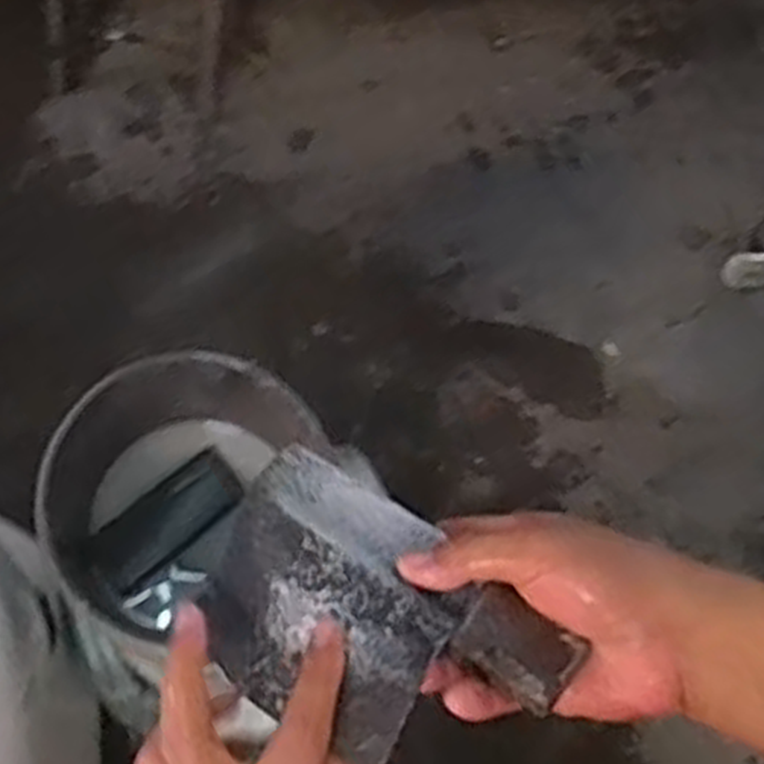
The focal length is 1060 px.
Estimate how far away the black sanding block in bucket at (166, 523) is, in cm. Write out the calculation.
Edge pixels: (106, 583), (240, 481)
Physical size ≈ 15.3 cm
Size in the image = √((240 - 106)² + (583 - 481)²) = 168 px
Distance from the camera = focal length × physical size / size in the image = 1060 × 15.3 / 168 = 96.5 cm
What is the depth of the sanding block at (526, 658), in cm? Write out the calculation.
Edge pixels: (466, 613), (568, 685)
Physical size ≈ 5.3 cm
Size in the image = √((568 - 466)² + (685 - 613)²) = 125 px
Distance from the camera = focal length × physical size / size in the image = 1060 × 5.3 / 125 = 44.9 cm
